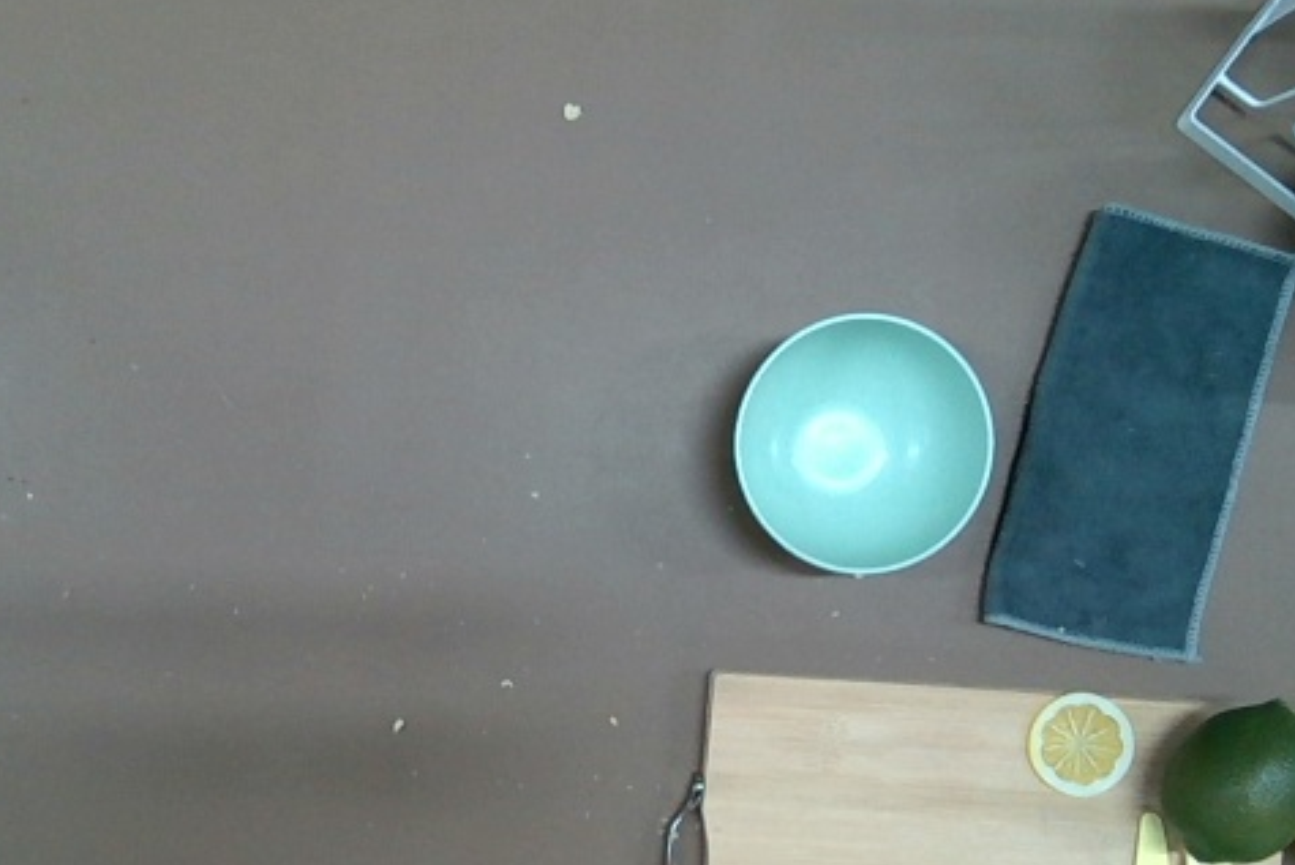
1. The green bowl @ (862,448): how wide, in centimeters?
roughly 13.2 centimeters
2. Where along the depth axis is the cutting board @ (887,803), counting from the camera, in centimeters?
roughly 59.0 centimeters
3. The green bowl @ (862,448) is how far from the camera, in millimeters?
roughly 581 millimeters
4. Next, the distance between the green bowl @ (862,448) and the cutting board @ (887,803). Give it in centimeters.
roughly 19.9 centimeters
